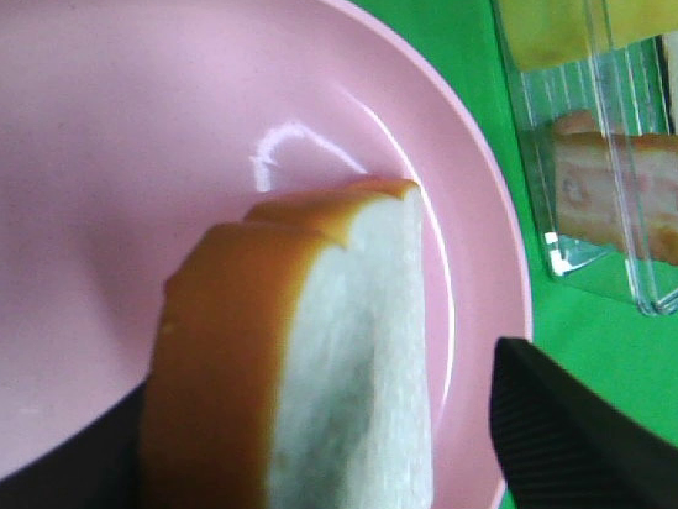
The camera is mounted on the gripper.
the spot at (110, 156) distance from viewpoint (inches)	6
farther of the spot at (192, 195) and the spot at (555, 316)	spot at (555, 316)
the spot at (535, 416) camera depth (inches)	4
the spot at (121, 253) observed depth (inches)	6
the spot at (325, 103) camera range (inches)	7
